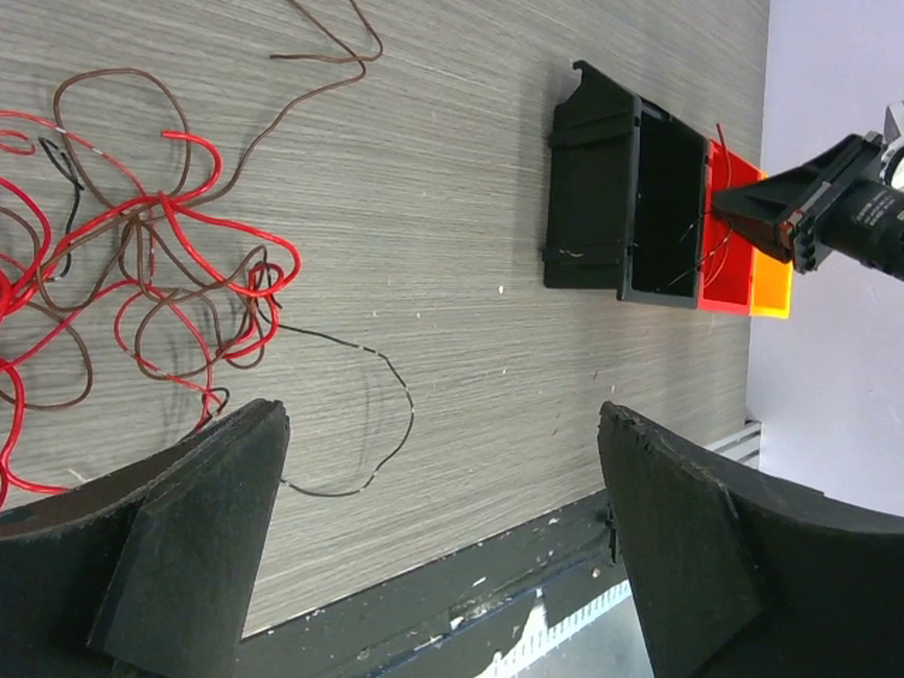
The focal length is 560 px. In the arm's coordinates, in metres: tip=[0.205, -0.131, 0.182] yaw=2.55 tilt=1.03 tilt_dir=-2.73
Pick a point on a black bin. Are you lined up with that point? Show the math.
Black bin: pixel (629, 163)
Where the gripper would land, going straight down: (225, 362)
Error right in the picture ~ 0.254 m
Error up in the picture ~ 0.125 m
Picture right, in the arm's axes = (cos(yaw), sin(yaw)) = (cos(2.55), sin(2.55)) = (-0.830, 0.558)
Picture up, in the arm's axes = (-sin(yaw), cos(yaw)) = (-0.558, -0.830)
Move = error right * picture right + error up * picture up = 0.254 * (-0.830, 0.558) + 0.125 * (-0.558, -0.830) = (-0.281, 0.038) m
Goal = tip + move = (0.205, -0.131) + (-0.281, 0.038) = (-0.076, -0.093) m
Length of the move = sqrt((-0.281)**2 + 0.038**2) = 0.284 m
Lined up (within 0.02 m)? 0.284 >= 0.02, so no
